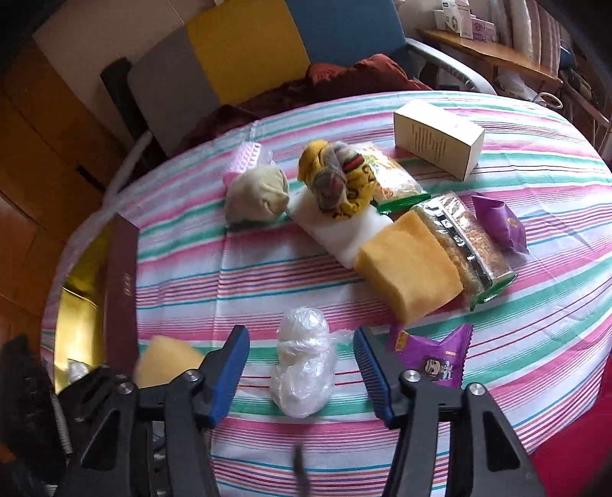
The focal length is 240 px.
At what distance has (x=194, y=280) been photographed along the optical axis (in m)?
0.239

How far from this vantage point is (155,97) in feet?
2.155

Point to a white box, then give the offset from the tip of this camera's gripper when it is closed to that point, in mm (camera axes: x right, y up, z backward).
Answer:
(435, 140), offset (140, 170, -61)

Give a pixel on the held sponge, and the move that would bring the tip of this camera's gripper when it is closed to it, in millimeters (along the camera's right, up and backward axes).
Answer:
[168,359], offset (-94, -28, -9)

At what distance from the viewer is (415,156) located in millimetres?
230

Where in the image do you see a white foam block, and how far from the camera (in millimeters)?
(336, 229), 193 millimeters

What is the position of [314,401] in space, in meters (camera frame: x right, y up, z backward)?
(0.008, -0.082, -0.128)

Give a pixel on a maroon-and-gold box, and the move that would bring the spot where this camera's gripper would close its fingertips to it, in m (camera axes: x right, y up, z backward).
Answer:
(122,290), offset (-0.232, 0.006, -0.112)

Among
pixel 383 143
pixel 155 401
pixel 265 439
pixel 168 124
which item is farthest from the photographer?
pixel 168 124

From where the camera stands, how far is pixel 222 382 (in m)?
0.076

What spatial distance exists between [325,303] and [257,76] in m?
0.873

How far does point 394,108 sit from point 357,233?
0.828ft

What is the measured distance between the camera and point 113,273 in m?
0.235

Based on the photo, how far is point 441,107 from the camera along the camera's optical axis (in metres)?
0.257

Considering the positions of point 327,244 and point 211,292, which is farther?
point 211,292

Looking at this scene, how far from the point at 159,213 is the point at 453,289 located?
406 millimetres

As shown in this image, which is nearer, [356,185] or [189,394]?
[189,394]

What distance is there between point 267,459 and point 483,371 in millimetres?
179

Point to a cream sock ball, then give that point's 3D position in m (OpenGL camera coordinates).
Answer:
(256, 194), at (-0.039, 0.065, -0.200)

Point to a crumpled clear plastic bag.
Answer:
(302, 367)

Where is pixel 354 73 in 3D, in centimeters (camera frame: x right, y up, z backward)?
(10.5, 38.1, -33.7)

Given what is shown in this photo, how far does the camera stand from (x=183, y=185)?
34.2cm

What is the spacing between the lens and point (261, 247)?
0.758 feet
